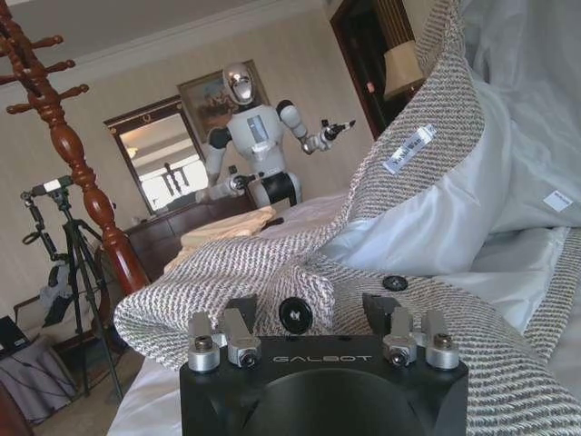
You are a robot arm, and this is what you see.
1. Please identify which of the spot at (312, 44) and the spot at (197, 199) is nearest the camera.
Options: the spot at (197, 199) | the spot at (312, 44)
the spot at (197, 199)
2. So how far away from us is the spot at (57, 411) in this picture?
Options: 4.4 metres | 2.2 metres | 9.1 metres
2.2 metres
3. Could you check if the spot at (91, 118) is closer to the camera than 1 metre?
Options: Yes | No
No
